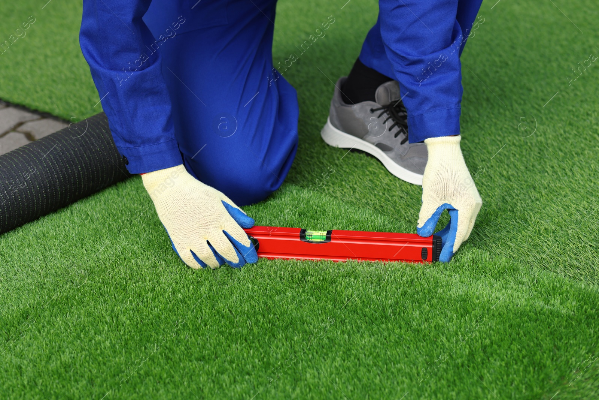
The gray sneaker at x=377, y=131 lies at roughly 122.1 centimeters from the camera.
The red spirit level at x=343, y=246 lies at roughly 96.1 centimeters from the camera.
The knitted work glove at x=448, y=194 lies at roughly 94.9 centimeters from the camera.
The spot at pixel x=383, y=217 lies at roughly 107.8 centimeters from the camera.
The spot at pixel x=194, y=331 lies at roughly 88.0 centimeters from the camera.
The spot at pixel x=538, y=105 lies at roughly 135.0 centimeters from the camera.
